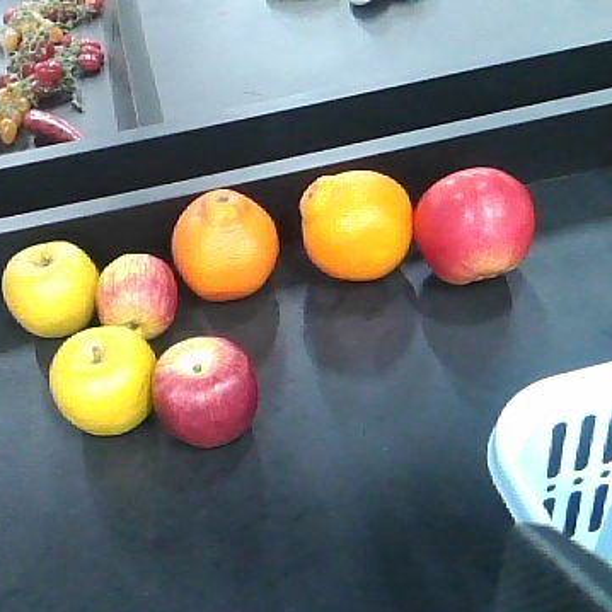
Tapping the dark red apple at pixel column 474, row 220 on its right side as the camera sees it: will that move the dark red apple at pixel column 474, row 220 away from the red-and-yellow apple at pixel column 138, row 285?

no

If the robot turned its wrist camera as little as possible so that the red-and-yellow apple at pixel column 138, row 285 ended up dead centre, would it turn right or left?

left

